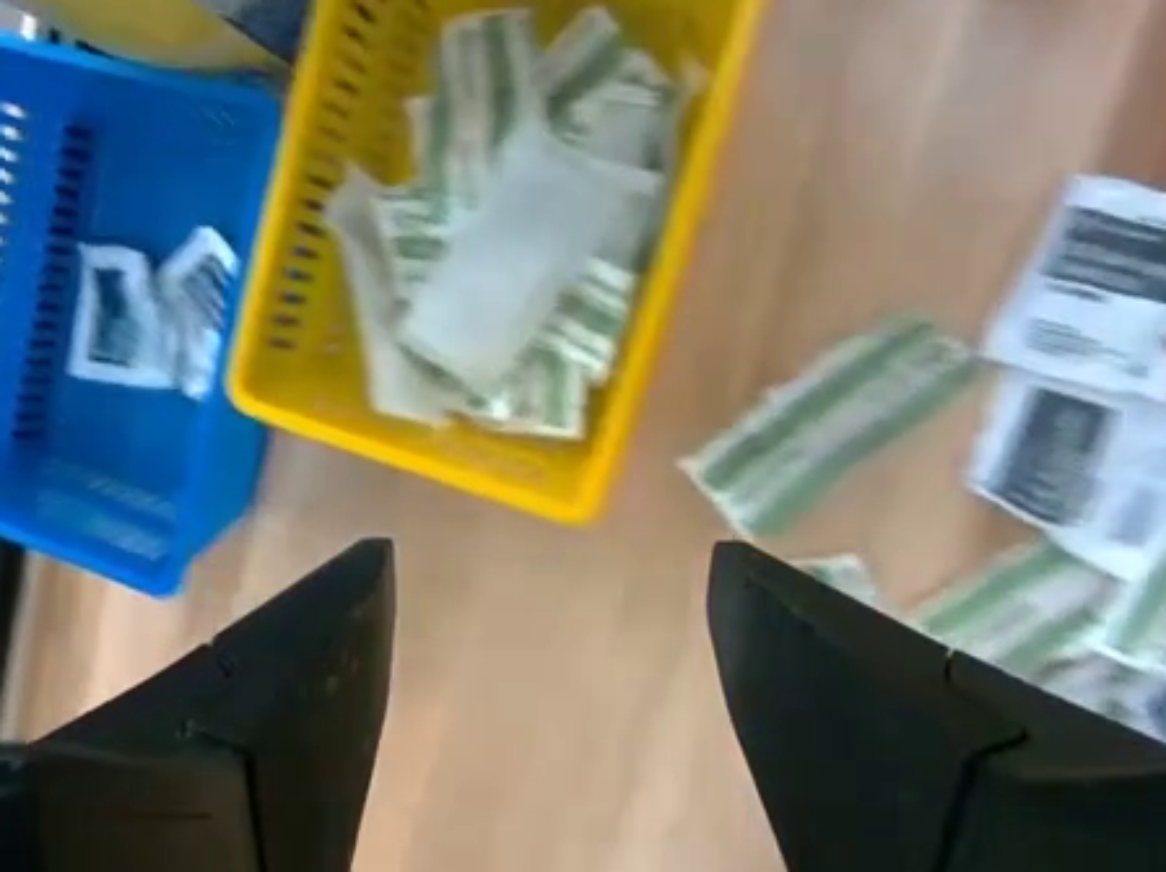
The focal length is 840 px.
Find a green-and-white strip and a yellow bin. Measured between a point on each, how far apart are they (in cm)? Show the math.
Green-and-white strip: at (879, 385), depth ≈ 24.6 cm
Yellow bin: at (686, 11), depth ≈ 23.0 cm
Gap across the image ≈ 11.8 cm
Depth gap = 24.6 - 23.0 = 1.6 cm
Total distance = sqrt(gap across the image^2 + depth gap^2) = sqrt(11.8^2 + 1.6^2) = 11.9 cm
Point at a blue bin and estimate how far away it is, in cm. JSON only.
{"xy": [110, 151], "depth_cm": 30.5}
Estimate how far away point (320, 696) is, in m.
0.069
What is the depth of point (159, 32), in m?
0.218
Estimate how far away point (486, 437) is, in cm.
25.8
